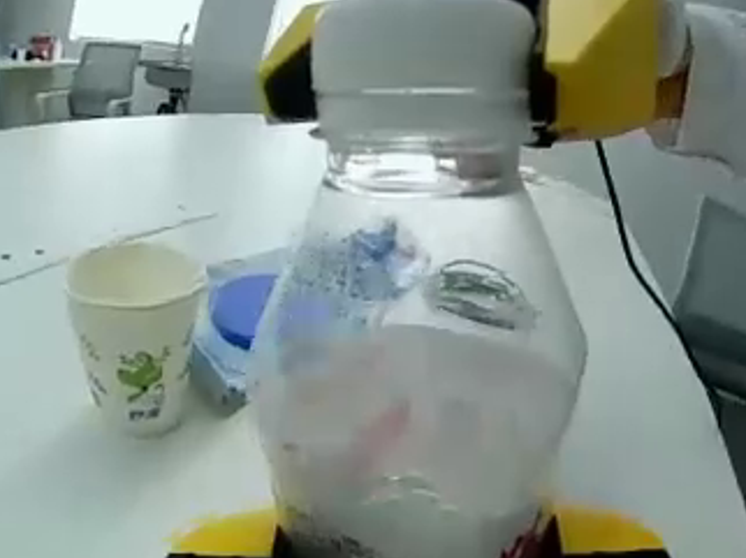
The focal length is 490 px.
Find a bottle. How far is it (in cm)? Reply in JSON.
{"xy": [420, 336], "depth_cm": 6.3}
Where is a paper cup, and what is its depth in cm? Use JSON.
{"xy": [133, 290], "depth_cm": 22.1}
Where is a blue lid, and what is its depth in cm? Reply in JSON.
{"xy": [242, 299], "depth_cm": 34.6}
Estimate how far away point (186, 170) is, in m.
0.653
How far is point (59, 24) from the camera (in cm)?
307.0
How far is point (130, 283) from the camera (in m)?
0.220
